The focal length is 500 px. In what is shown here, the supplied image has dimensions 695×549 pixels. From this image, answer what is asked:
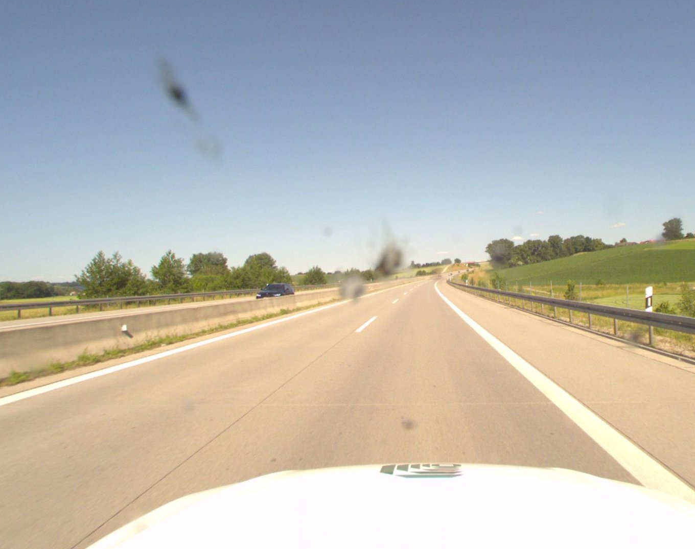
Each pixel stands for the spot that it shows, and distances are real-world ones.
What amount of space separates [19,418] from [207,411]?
211 centimetres

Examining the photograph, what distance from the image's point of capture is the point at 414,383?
7096 millimetres

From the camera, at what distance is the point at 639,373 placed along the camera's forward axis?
7.21 meters

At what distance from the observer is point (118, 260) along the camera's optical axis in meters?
42.8

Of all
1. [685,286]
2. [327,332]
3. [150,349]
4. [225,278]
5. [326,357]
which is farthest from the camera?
[225,278]

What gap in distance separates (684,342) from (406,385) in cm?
715

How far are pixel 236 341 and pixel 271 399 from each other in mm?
6852

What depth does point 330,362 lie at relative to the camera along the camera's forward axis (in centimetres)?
936

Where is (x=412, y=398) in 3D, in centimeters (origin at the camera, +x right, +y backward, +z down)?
(88, -641, 160)

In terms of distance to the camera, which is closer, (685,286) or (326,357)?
(326,357)

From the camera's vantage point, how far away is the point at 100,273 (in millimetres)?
40595

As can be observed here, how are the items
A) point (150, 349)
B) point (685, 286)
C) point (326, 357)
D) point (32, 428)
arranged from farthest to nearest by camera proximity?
point (685, 286) > point (150, 349) > point (326, 357) > point (32, 428)

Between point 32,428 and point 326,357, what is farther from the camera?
point 326,357

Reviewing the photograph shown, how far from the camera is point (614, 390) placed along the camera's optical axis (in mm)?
6270

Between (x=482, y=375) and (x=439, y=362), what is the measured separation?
1374 millimetres

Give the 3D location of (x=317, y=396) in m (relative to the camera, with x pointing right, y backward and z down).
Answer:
(-0.35, -6.63, 1.59)

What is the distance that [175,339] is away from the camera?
1340 centimetres

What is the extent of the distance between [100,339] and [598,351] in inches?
408

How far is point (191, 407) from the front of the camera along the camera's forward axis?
639cm

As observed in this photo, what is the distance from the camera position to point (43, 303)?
27.5 m

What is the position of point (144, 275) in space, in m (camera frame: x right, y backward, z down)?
(-16.60, -44.38, 0.10)

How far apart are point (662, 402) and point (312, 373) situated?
5.15m

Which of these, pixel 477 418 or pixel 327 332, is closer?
pixel 477 418
